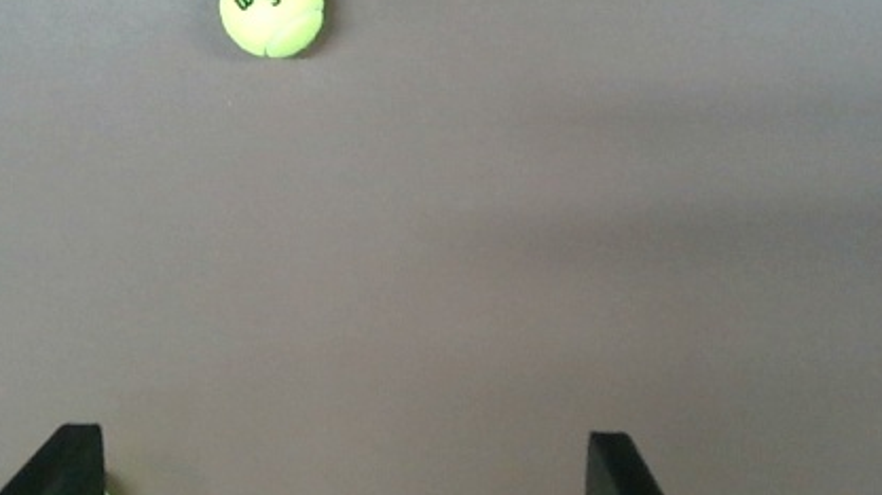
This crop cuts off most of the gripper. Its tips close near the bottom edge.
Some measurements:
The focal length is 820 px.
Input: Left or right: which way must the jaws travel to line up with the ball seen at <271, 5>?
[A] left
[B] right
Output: [A] left
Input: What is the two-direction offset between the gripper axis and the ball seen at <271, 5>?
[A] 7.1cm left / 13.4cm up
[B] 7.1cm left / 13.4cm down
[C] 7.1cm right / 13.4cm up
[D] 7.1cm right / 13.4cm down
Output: [A] 7.1cm left / 13.4cm up
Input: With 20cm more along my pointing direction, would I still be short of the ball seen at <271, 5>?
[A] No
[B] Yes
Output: [B] Yes
